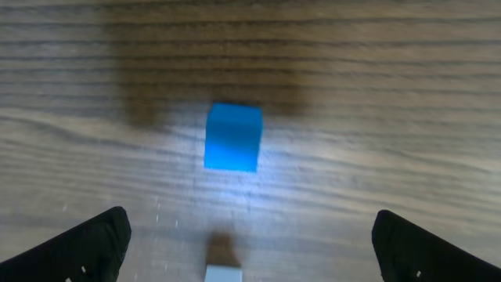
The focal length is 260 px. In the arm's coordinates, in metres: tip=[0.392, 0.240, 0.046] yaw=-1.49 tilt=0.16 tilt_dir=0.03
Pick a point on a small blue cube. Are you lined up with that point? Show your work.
Small blue cube: pixel (232, 137)
Going straight down, the gripper lands at: (250, 160)
Gap right in the image ≈ -0.009 m
Gap up in the image ≈ 0.023 m
Image right, in the arm's axes = (cos(yaw), sin(yaw)) = (cos(-1.49), sin(-1.49)) = (0.081, -0.997)
Image up, in the arm's axes = (-sin(yaw), cos(yaw)) = (0.997, 0.081)
Move = gap right × image right + gap up × image up = -0.009 × (0.081, -0.997) + 0.023 × (0.997, 0.081) = (0.022, 0.011) m
Target = tip + move = (0.392, 0.240) + (0.022, 0.011) = (0.414, 0.251) m
Distance to move = √(0.022² + 0.011²) = 0.025 m
Lined up (within 0.02 m)? 0.025 ≥ 0.02, so no
